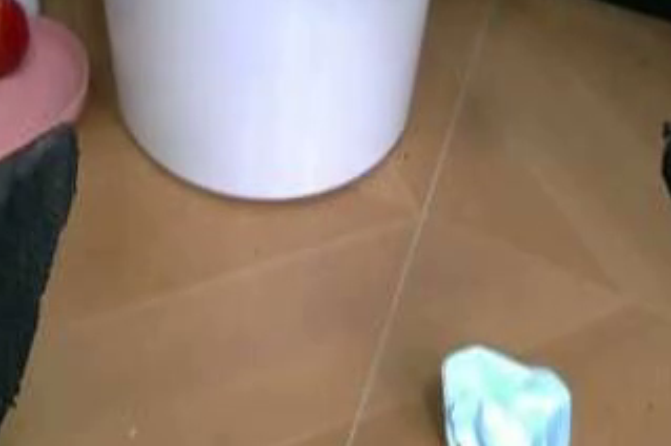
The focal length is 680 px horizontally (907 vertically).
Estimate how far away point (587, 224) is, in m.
0.682
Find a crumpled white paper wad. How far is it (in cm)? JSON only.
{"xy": [510, 430], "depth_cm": 50.0}
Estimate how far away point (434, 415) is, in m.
0.541
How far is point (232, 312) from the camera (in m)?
0.593
